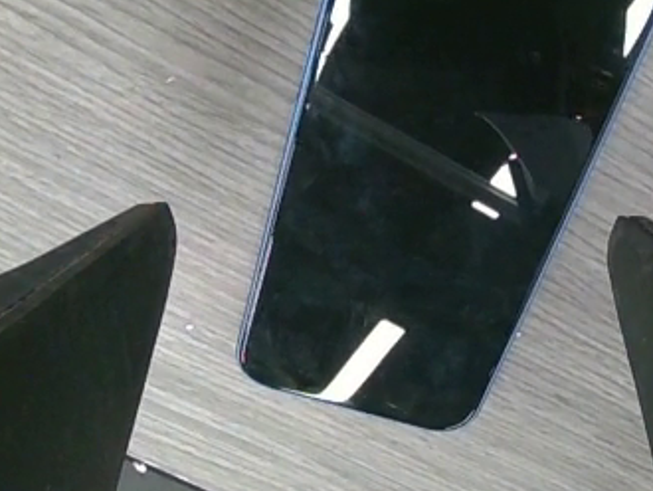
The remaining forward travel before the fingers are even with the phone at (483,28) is 0.045 m.
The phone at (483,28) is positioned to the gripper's right.
